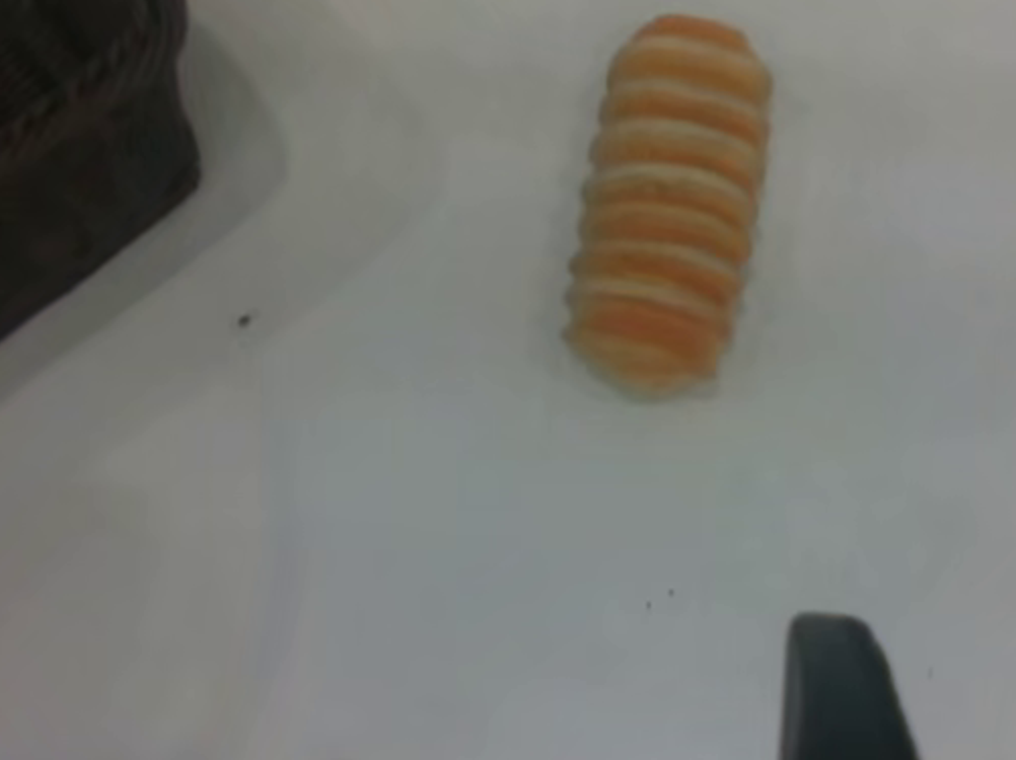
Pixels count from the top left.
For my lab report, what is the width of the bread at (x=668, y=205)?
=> 2.4 in
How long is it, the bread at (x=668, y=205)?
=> 5.7 in
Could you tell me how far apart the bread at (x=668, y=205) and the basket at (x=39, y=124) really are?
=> 8.1 in
